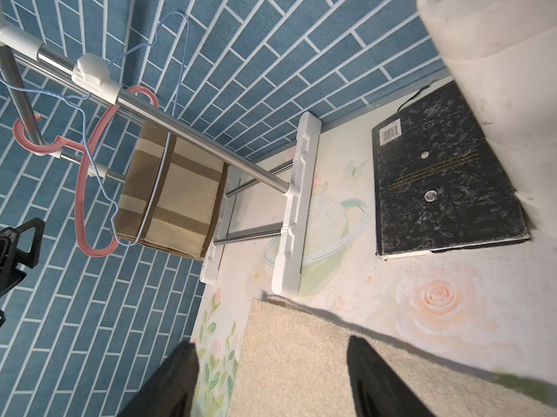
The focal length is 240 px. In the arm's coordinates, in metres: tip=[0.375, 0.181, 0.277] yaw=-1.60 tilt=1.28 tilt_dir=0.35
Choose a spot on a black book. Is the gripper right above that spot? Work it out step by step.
Black book: at (448, 204)
Going straight down, the gripper lands at: (479, 379)
Offset right in the picture ≈ 0.043 m, after correcting for the viewing angle (in raw pixels, the point is left of the landing spot)
Offset up in the picture ≈ 0.161 m
Picture right, in the arm's axes = (cos(yaw), sin(yaw)) = (cos(-1.60), sin(-1.60)) = (-0.029, -1.000)
Picture up, in the arm's axes = (-sin(yaw), cos(yaw)) = (1.000, -0.029)
Move = offset right · picture right + offset up · picture up = 0.043 · (-0.029, -1.000) + 0.161 · (1.000, -0.029) = (0.160, -0.048) m
New position = tip + move = (0.375, 0.181) + (0.160, -0.048) = (0.535, 0.133) m
Distance to move = √(0.160² + (-0.048)²) = 0.167 m
Lined up (within 0.02 m)? 0.167 ≥ 0.02, so no
